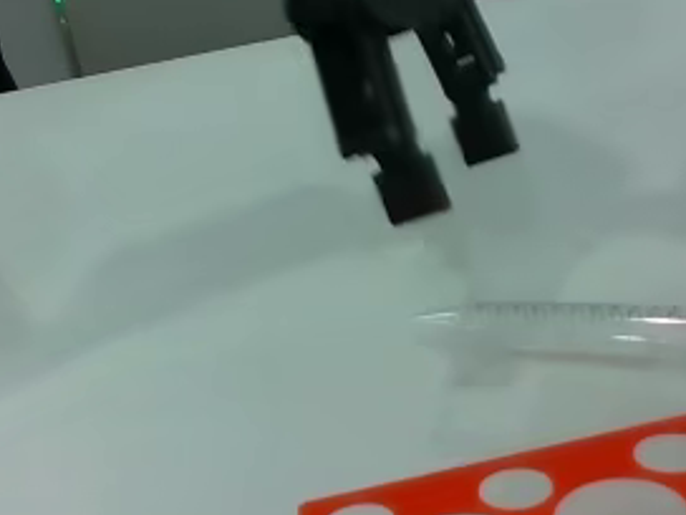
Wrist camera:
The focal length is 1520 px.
Could you figure out which of the spot at x=659, y=46 and the spot at x=31, y=337 is farther away?
A. the spot at x=659, y=46
B. the spot at x=31, y=337
A. the spot at x=659, y=46
How far back from the lens is the spot at x=245, y=402?
A. 515 millimetres
B. 249 millimetres
A. 515 millimetres
Determine the distance from the spot at x=619, y=445 to the spot at x=659, y=46.
A. 418 millimetres
B. 672 millimetres
C. 1738 millimetres
D. 1081 millimetres
A. 418 millimetres
Please report the distance between the lens and the spot at x=16, y=425.
A. 519 millimetres
B. 367 millimetres
C. 260 millimetres
A. 519 millimetres
